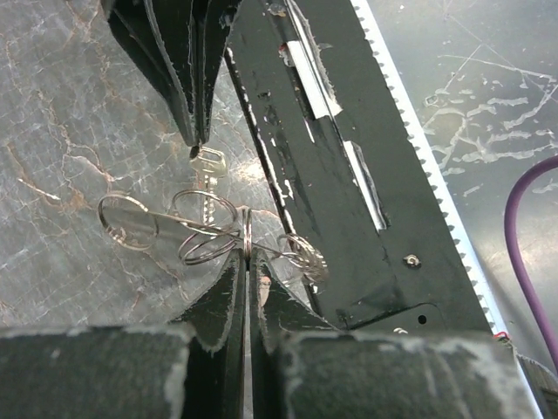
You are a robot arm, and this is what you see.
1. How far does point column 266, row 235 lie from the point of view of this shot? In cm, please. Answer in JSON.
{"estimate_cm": 27}
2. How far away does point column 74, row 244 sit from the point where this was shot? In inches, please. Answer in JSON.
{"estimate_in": 10}
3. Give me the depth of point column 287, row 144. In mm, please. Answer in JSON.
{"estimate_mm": 289}
